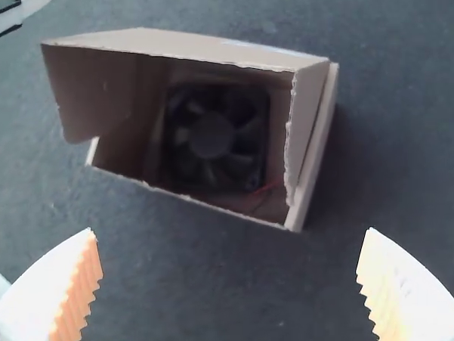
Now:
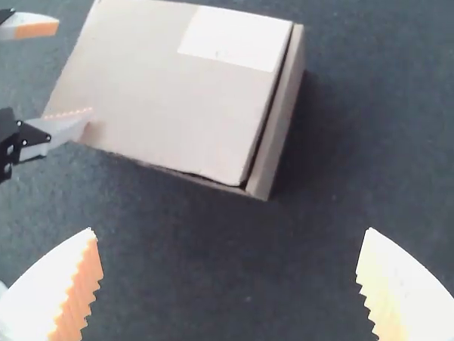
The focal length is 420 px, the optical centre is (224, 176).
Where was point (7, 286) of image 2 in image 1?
hidden
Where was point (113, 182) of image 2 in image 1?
[150, 211]
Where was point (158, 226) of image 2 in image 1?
[195, 254]
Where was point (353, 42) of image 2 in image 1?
[381, 74]
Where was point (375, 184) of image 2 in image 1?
[402, 213]
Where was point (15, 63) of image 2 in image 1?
[46, 88]
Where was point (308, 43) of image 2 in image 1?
[339, 76]
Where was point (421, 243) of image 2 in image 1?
[443, 267]
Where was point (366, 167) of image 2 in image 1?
[394, 196]
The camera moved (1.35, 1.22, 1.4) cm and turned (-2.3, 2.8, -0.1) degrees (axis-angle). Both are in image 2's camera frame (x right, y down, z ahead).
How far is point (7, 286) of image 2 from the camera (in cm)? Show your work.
Same point in image 1: hidden, so can't triangulate
Estimated depth: about 40.1 cm
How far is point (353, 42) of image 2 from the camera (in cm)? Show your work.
Same point in image 1: (381, 74)
Lens distortion: too large to triangulate
Estimated depth: about 35.0 cm
